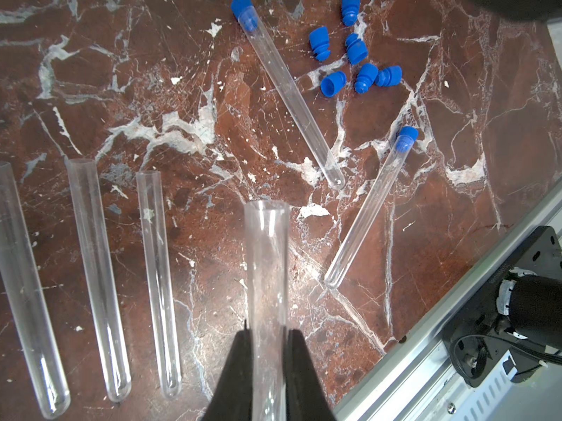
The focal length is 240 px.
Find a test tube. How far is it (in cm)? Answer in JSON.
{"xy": [83, 174], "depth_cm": 15.7}
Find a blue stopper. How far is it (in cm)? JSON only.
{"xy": [333, 82], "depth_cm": 19.7}
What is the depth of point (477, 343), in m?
0.249
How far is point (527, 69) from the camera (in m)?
0.294
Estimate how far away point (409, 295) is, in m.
0.239
